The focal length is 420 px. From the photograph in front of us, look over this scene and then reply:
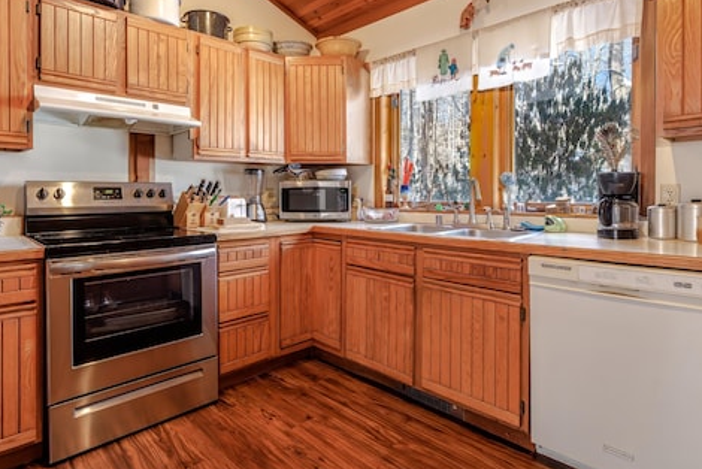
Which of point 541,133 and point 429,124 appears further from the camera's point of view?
point 429,124

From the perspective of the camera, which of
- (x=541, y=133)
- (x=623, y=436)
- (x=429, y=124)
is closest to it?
(x=623, y=436)

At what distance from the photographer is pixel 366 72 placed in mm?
3443

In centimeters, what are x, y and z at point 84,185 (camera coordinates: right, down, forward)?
(-160, -29, 243)

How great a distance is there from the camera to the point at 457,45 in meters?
2.88

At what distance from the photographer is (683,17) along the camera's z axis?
71.3 inches

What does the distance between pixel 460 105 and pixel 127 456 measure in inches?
112

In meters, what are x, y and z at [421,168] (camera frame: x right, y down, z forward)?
(0.55, -0.53, 3.29)

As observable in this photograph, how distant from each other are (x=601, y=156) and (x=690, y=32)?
28.6 inches

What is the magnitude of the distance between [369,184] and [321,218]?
0.61m

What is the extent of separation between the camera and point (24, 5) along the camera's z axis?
197 centimetres

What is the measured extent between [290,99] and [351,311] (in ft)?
5.53

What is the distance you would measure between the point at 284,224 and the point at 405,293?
109 cm

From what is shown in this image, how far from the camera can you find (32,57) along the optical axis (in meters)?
2.02

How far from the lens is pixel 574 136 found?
2.49 meters

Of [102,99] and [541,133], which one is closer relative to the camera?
[102,99]

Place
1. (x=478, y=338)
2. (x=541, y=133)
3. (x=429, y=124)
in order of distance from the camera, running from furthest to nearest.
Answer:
(x=429, y=124), (x=541, y=133), (x=478, y=338)

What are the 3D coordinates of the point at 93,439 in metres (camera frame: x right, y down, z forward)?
(-1.20, 0.95, 1.98)

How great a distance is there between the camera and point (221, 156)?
2855 millimetres

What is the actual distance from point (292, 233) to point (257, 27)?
5.42ft

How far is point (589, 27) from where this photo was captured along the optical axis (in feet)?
7.46

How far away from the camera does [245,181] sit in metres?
3.35
